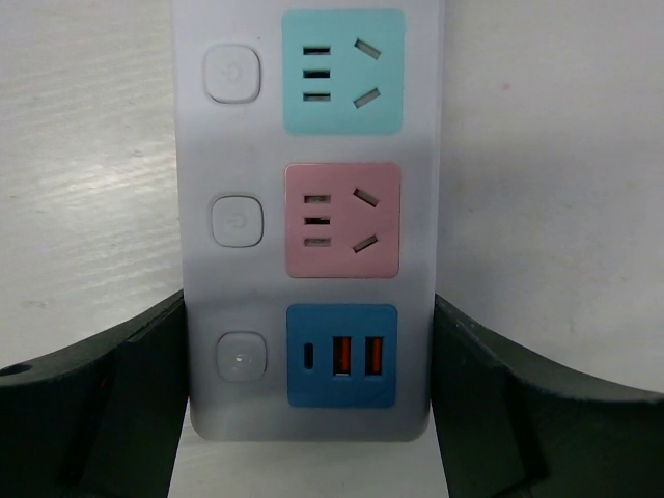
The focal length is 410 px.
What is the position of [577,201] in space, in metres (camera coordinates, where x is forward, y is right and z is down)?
(0.164, 0.101, -0.020)

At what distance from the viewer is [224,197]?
115 millimetres

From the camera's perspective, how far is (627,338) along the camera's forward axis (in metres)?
0.175

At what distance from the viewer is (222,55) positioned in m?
0.111

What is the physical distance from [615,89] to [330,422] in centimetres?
16.7

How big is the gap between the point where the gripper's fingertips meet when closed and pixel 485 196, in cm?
7.9

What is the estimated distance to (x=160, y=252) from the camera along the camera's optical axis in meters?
0.151

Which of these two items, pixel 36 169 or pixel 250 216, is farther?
pixel 36 169

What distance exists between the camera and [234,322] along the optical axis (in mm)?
121

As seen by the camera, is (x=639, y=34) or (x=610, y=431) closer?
(x=610, y=431)

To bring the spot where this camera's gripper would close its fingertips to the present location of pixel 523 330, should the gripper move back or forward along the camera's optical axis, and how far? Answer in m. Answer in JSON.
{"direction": "forward", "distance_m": 0.020}

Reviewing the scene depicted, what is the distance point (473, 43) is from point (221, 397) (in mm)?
154

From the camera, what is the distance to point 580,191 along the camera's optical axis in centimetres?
16.4

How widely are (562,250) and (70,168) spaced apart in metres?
0.193

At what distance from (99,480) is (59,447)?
1.8cm

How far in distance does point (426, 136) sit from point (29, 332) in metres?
0.157

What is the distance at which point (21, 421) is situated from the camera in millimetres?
61

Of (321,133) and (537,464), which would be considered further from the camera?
(321,133)

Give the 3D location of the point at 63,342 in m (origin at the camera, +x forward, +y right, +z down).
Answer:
(0.152, -0.101, 0.035)

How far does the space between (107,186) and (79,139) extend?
0.018 metres

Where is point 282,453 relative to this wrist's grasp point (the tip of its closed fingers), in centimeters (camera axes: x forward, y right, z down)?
(1.8, -1.4, 6.6)

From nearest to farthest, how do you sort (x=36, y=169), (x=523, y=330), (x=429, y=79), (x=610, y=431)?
(x=610, y=431), (x=429, y=79), (x=36, y=169), (x=523, y=330)

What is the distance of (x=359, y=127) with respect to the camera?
0.112 metres

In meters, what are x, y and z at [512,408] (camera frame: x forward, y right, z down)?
(0.075, 0.034, 0.029)

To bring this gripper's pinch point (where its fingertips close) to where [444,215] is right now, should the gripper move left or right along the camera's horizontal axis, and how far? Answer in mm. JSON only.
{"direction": "right", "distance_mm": 51}

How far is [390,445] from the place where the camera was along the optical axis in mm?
171

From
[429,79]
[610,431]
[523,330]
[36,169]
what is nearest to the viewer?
[610,431]
